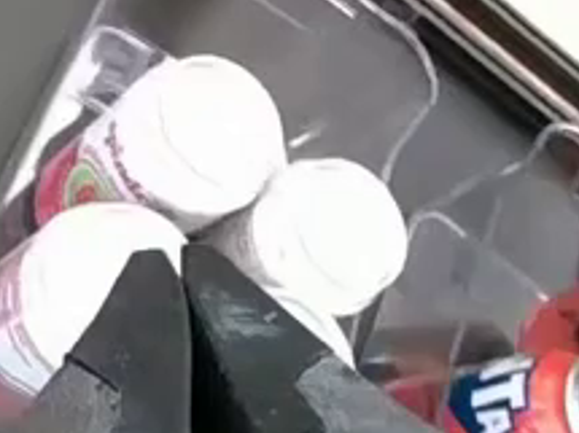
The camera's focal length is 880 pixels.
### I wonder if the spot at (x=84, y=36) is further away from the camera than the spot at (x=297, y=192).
Yes

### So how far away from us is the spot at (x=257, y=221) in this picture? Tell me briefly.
Approximately 35.3 centimetres.

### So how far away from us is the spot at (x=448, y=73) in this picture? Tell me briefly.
65.5 centimetres, roughly.

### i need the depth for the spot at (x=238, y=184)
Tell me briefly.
Maybe 34.0 centimetres.

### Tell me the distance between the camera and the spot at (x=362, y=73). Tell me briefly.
Somewhere near 60.0 centimetres.

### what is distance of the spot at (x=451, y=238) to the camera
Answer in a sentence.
The camera is 60.2 centimetres from the spot at (x=451, y=238).

